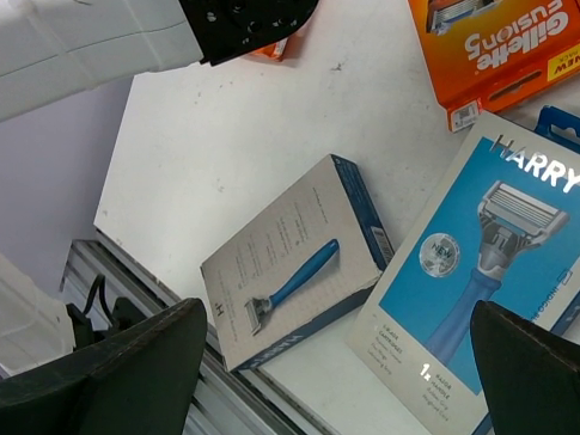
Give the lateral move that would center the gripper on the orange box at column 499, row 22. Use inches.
Looks like 4.3 inches to the right.

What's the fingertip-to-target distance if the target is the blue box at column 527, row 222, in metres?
I estimate 0.171 metres.

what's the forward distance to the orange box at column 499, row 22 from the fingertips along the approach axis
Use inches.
I'd say 9.0 inches.

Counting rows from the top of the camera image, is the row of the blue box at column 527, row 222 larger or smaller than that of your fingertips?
The row number is smaller for the blue box at column 527, row 222.

